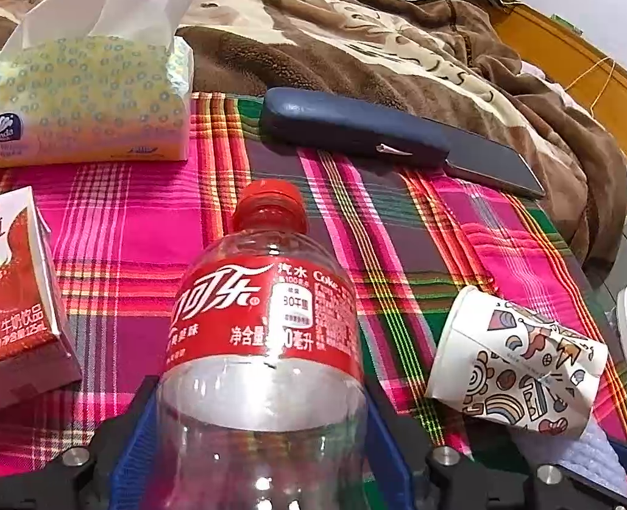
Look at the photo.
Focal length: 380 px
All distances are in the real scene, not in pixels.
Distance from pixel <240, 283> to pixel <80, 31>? Estimated: 7.0 inches.
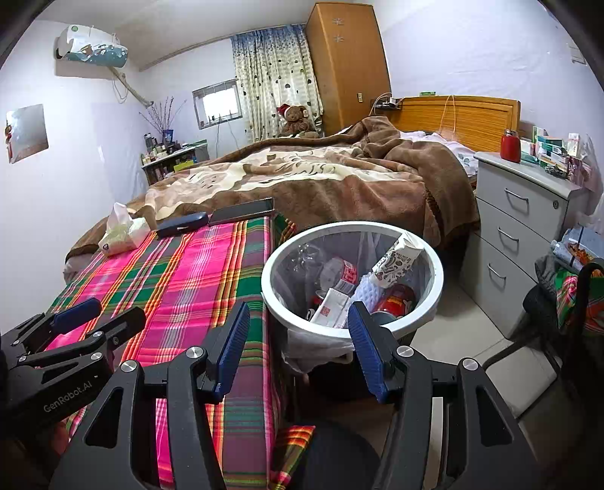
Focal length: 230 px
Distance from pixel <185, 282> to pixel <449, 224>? Estimated: 31.1 inches.
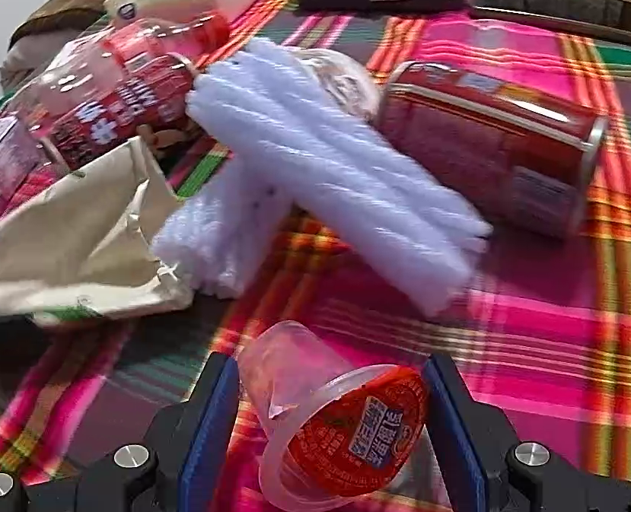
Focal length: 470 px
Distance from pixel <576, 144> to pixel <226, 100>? Estimated: 4.7 inches.
